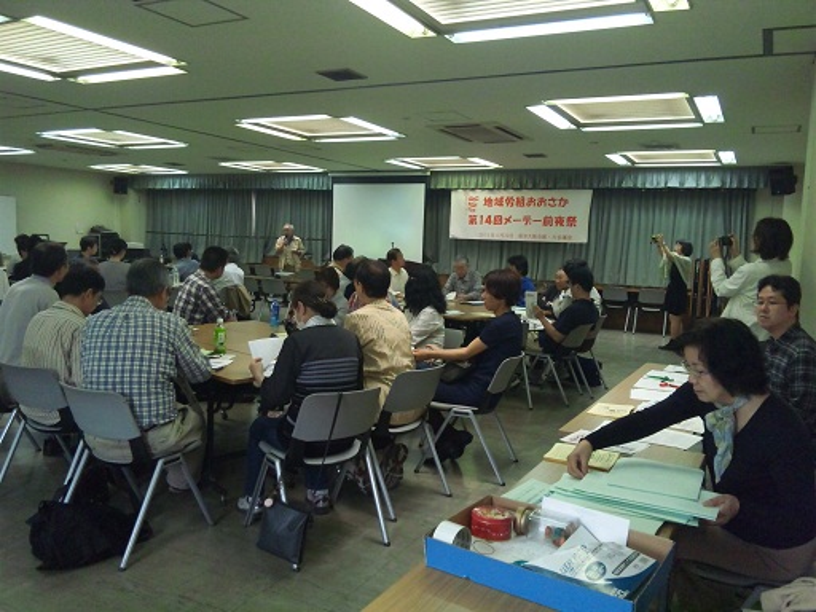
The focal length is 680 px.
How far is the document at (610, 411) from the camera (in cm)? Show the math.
Opposite edges: (587, 408), (630, 413)
Physical size ≈ 18.2 cm
Size in the image = sqrt((630 - 587)^2 + (413 - 408)^2) = 43 px
Distance = focal length * physical size / size in the image = 680 * 18.2 / 43 = 287.8 cm
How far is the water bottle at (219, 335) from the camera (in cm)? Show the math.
Opposite edges: (220, 317), (219, 354)
Physical size ≈ 22.5 cm
Size in the image = sqrt((220 - 219)^2 + (354 - 317)^2) = 37 px
Distance = focal length * physical size / size in the image = 680 * 22.5 / 37 = 413.5 cm
